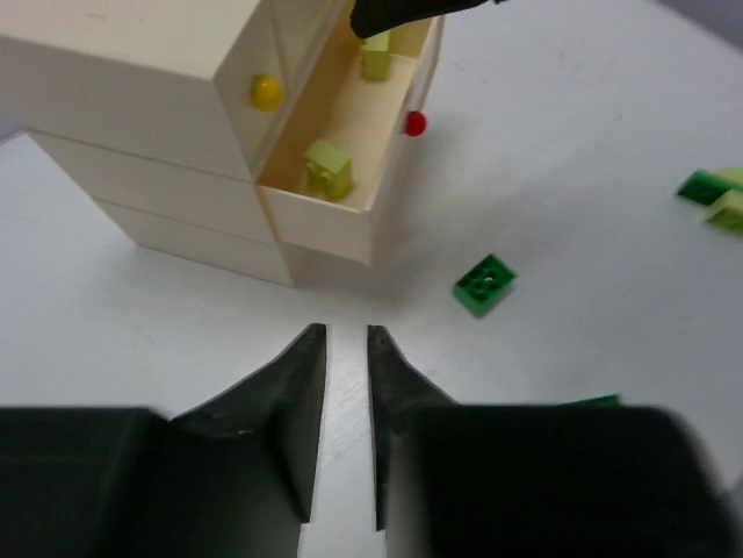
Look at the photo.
Can you tell me whether the yellow knob near (267, 92) or the green brick near (478, 290) is smaller in real life? Answer: The yellow knob
Which direction, right or left, gets the green brick near (478, 290) over to the yellow knob near (267, 92)? Answer: Left
Which horizontal direction does the yellow knob near (267, 92) take toward the red knob near (416, 122) in this image, right or left? Answer: Right
With respect to the image's vertical axis, is the yellow knob near (267, 92) displaced down or up from the green brick near (478, 290)? Answer: Up
The red knob near (416, 122) is the goal: which vertical direction on screen gets the green brick near (478, 290) there? Answer: Up
Toward the green brick near (478, 290): does the yellow knob near (267, 92) go closer to the camera or farther from the camera? Answer: Farther
